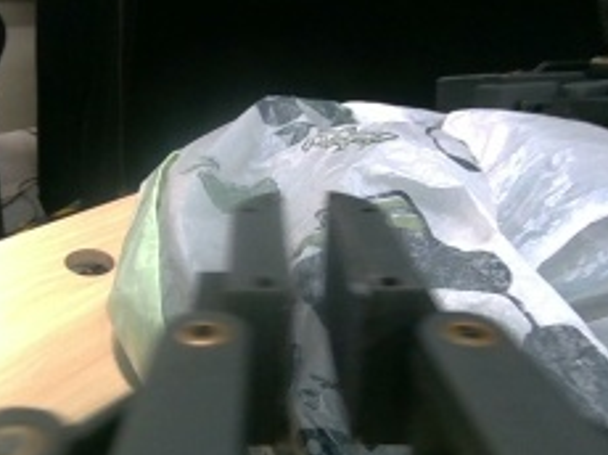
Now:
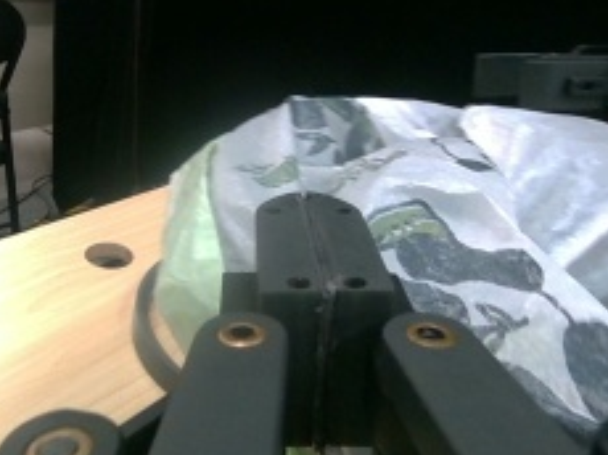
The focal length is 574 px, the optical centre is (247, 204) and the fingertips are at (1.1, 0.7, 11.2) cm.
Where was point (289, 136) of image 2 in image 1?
[262, 135]
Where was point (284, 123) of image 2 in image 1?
[257, 122]
